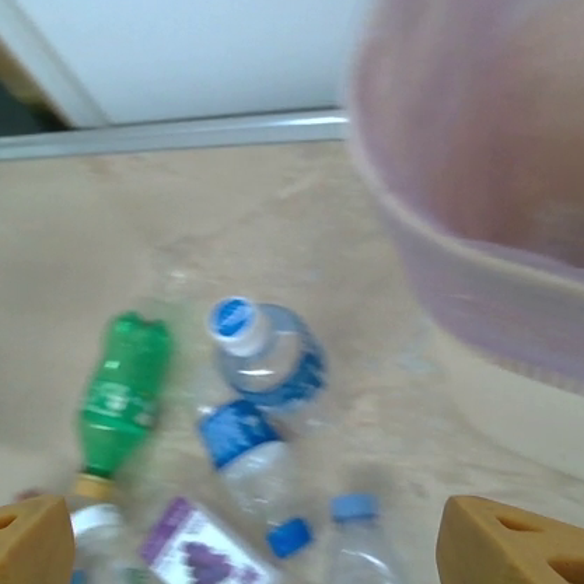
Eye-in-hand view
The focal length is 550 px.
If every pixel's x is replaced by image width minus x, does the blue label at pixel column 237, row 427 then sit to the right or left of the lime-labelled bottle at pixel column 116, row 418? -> Left.
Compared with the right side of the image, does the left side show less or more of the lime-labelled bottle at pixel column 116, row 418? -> More.
